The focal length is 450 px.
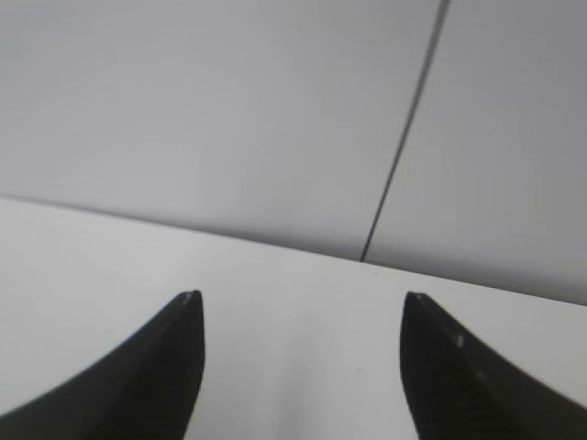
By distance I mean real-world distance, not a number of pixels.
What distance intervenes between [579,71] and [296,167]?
7.42 inches

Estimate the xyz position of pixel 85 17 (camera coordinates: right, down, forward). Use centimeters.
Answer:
(-12.5, -11.2, 27.3)

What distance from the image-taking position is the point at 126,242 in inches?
13.17

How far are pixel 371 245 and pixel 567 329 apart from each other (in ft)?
0.51

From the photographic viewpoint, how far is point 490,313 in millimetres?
324

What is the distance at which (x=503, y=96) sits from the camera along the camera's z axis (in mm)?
283

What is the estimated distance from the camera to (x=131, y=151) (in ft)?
1.15

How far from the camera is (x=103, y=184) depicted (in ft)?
1.25

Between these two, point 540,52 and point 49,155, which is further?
point 49,155

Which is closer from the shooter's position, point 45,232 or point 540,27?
point 540,27

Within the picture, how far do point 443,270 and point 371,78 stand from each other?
0.22 m

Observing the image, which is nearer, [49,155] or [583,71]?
[583,71]

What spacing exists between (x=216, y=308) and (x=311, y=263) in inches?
2.97

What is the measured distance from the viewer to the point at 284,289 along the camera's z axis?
0.32m

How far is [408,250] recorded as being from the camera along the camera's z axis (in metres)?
0.41

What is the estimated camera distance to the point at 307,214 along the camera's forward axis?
378 mm

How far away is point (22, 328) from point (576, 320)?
0.38m

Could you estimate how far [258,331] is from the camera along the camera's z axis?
296mm

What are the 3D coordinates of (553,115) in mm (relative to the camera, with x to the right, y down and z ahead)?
(165, -57, 289)

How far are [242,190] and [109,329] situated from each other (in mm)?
141

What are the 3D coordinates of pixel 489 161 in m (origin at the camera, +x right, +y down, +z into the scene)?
(0.140, -0.031, 0.324)
